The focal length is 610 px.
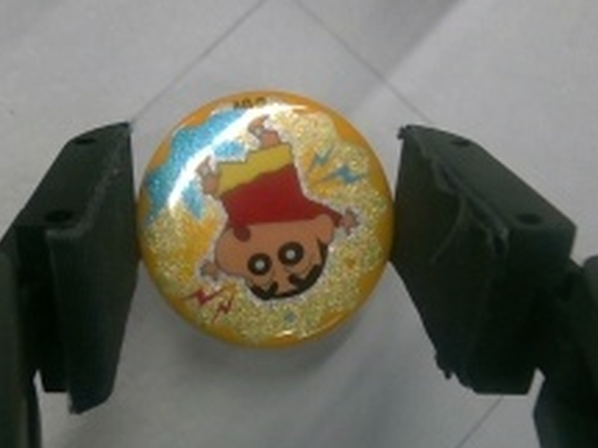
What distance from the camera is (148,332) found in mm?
117

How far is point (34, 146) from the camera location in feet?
0.394

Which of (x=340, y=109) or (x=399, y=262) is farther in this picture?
(x=340, y=109)

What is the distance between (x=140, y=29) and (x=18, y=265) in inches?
2.80

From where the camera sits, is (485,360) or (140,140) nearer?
(485,360)

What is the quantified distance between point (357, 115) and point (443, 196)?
45 millimetres

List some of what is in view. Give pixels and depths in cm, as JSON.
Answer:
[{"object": "round yellow glitter badge", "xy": [268, 224], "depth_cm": 9.3}]

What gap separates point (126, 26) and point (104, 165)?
5.2 cm

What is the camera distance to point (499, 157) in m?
0.134

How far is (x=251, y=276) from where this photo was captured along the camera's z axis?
93 mm

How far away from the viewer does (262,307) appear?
93 mm

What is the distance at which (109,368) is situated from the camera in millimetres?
83

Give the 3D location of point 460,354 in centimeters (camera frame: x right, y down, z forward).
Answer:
(2.2, 1.8, 8.8)

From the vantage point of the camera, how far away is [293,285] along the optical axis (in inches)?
3.70

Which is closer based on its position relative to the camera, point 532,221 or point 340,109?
point 532,221

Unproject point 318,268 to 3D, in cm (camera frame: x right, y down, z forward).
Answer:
(0.3, 0.7, 9.5)

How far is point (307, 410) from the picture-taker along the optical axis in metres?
0.119
